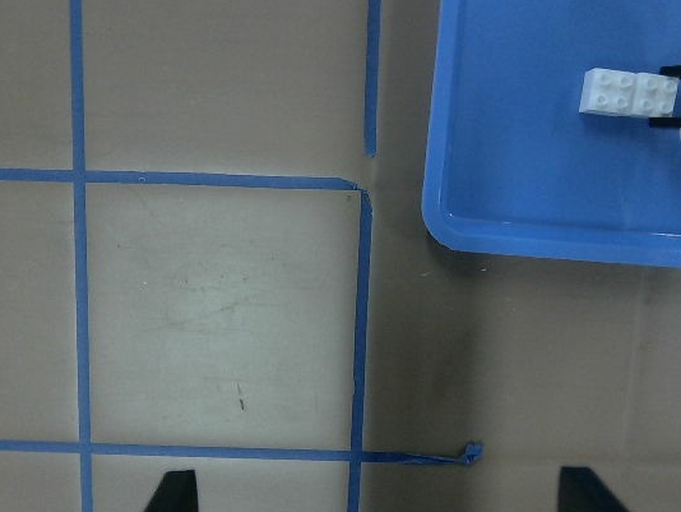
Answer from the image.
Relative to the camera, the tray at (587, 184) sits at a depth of 489 mm.
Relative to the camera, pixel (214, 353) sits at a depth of 504 mm.
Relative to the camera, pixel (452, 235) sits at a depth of 453 mm.
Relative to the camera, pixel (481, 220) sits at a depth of 490 mm.
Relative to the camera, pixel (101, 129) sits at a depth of 477 mm.
